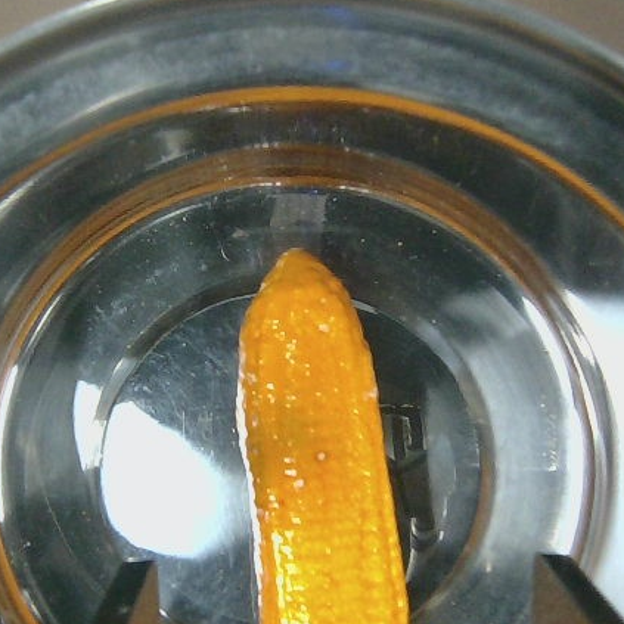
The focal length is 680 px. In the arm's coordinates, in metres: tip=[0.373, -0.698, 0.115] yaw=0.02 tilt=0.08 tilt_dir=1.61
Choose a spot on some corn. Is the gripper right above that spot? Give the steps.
Corn: at (328, 561)
Going straight down, the gripper lands at: (337, 554)
Gap right in the image ≈ -0.003 m
Gap up in the image ≈ -0.002 m
Image right, in the arm's axes = (cos(yaw), sin(yaw)) = (cos(0.02), sin(0.02)) = (1.000, 0.020)
Image up, in the arm's axes = (-sin(yaw), cos(yaw)) = (-0.020, 1.000)
Move = gap right × image right + gap up × image up = -0.003 × (1.000, 0.020) + (-0.002) × (-0.020, 1.000) = (-0.003, -0.002) m
New position = tip + move = (0.373, -0.698) + (-0.003, -0.002) = (0.370, -0.700) m
Distance to move = √((-0.003)² + (-0.002)²) = 0.004 m
Lined up (within 0.02 m)? 0.004 < 0.02, so yes
